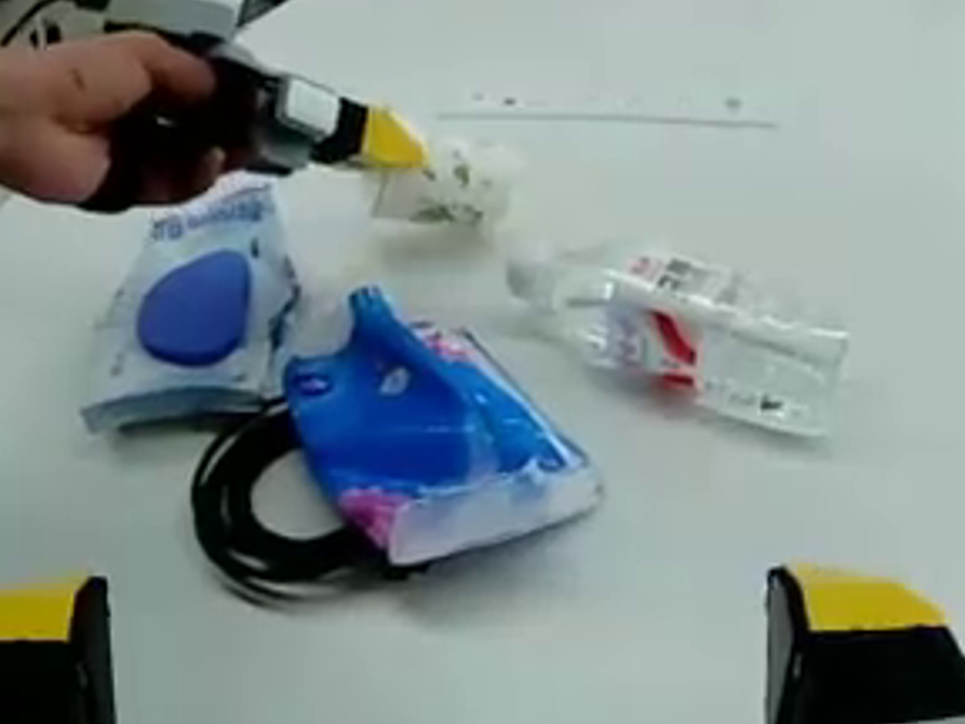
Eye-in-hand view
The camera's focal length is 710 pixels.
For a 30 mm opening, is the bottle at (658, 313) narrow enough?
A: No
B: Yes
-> A
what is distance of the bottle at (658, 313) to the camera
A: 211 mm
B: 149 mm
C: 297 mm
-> C
